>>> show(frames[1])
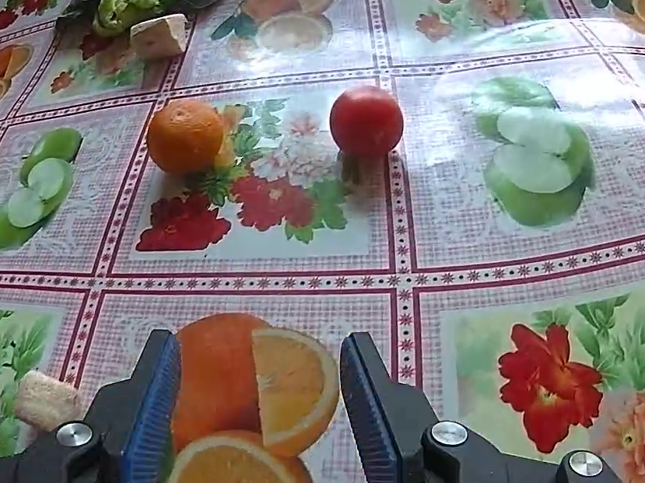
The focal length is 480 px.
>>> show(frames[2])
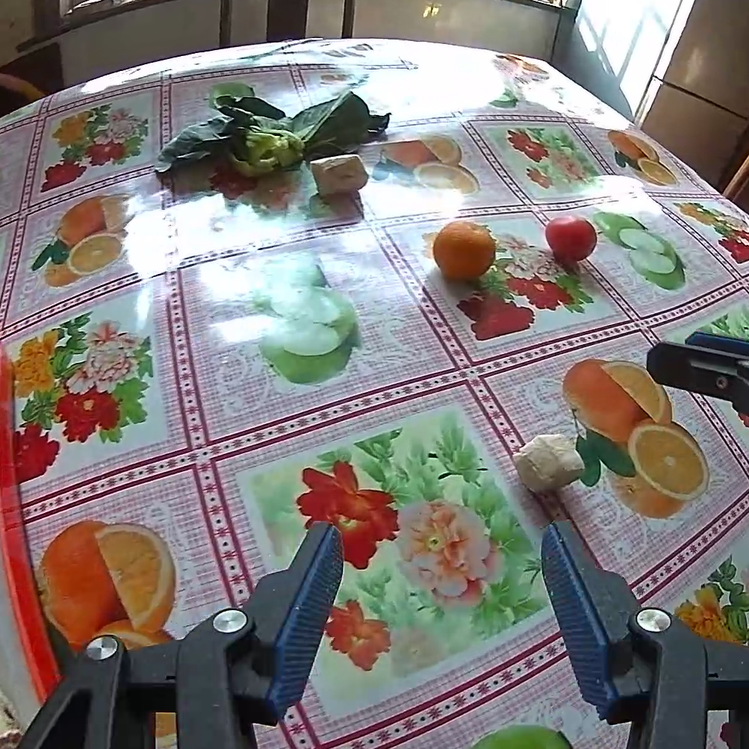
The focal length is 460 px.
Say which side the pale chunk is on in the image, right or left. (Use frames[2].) Right
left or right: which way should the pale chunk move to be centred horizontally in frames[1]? Right
